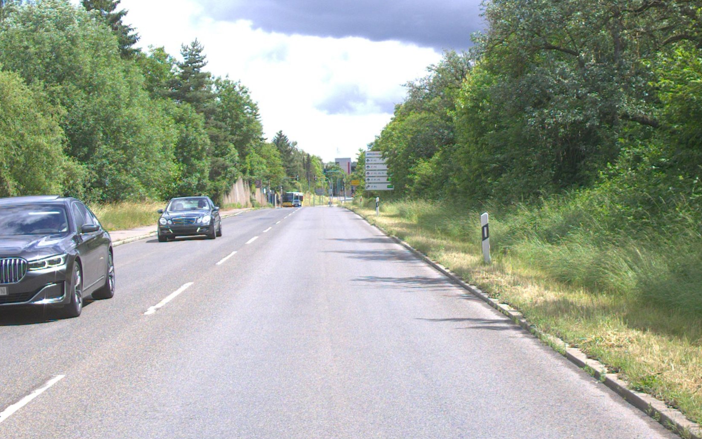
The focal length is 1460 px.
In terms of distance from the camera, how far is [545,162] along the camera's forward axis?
1902 inches

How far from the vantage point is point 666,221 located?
2614cm

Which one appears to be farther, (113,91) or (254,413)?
(113,91)

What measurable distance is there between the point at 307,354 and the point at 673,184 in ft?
66.5

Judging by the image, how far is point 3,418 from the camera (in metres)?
9.80

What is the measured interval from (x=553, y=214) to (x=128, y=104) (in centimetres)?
3627

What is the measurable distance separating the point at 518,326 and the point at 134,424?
24.9ft

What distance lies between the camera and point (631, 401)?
1083 cm

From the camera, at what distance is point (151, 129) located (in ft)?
241

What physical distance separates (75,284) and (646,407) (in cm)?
935

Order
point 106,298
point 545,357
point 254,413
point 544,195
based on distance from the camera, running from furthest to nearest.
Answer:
1. point 544,195
2. point 106,298
3. point 545,357
4. point 254,413

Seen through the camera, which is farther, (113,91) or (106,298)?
(113,91)

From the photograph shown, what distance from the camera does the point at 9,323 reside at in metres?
17.8

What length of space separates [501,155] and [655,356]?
134ft

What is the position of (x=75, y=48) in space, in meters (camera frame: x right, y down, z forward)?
(-13.19, -8.14, 69.82)

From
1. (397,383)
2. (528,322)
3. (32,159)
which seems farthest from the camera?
(32,159)

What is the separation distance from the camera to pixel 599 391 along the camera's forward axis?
1122cm

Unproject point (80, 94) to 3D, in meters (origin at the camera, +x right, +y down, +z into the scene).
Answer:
(-12.83, -5.88, 69.09)

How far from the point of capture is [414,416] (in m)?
9.96

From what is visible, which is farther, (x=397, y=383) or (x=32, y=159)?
(x=32, y=159)

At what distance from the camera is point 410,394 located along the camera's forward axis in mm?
11120

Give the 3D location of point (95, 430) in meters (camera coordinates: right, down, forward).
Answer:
(-1.62, 1.33, 9.27)

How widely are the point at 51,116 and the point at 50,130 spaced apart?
54cm
